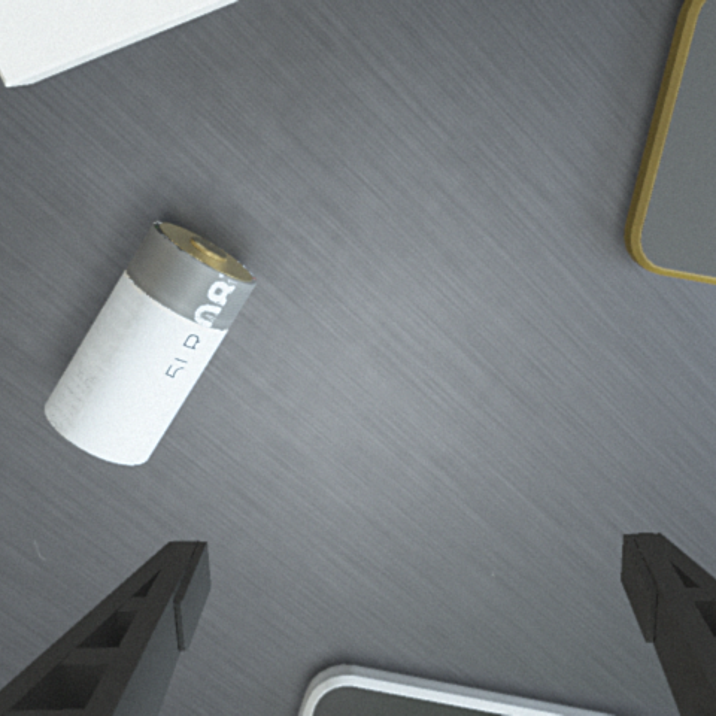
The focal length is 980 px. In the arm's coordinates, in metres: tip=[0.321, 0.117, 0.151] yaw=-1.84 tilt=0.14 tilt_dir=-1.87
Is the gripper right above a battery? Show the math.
Battery: pixel (148, 345)
Going straight down, the gripper lands at: (353, 351)
Error right in the picture: about -0.046 m
Error up in the picture: about 0.012 m
Picture right, in the arm's axes = (cos(yaw), sin(yaw)) = (cos(-1.84), sin(-1.84)) = (-0.266, -0.964)
Picture up, in the arm's axes = (-sin(yaw), cos(yaw)) = (0.964, -0.266)
Move = error right * picture right + error up * picture up = -0.046 * (-0.266, -0.964) + 0.012 * (0.964, -0.266) = (0.024, 0.041) m
Goal = tip + move = (0.321, 0.117) + (0.024, 0.041) = (0.345, 0.158) m
Length of the move = sqrt(0.024^2 + 0.041^2) = 0.048 m
Lined up (within 0.02 m)? 0.048 >= 0.02, so no
